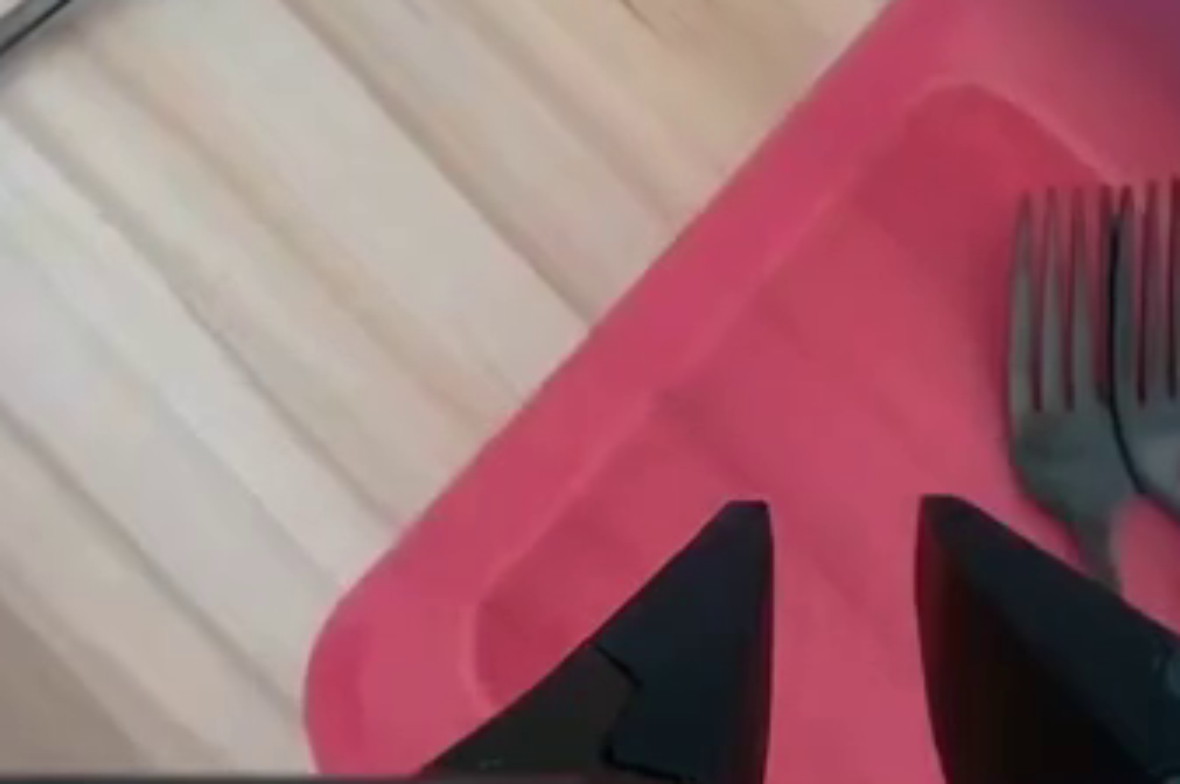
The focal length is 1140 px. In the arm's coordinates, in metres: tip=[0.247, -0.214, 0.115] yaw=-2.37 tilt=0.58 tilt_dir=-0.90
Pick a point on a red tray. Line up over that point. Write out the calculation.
Red tray: pixel (688, 477)
Going straight down, the gripper lands at: (760, 574)
Offset right in the image ~ -0.014 m
Offset up in the image ~ 0.020 m
Image right, in the arm's axes = (cos(yaw), sin(yaw)) = (cos(-2.37), sin(-2.37)) = (-0.717, -0.697)
Image up, in the arm's axes = (-sin(yaw), cos(yaw)) = (0.697, -0.717)
Move = offset right * image right + offset up * image up = -0.014 * (-0.717, -0.697) + 0.020 * (0.697, -0.717) = (0.024, -0.005) m
Goal = tip + move = (0.247, -0.214) + (0.024, -0.005) = (0.271, -0.219) m
Distance to move = sqrt(0.024**2 + (-0.005)**2) = 0.025 m
Lined up before moving (within 0.02 m)? 0.025 >= 0.02, so no
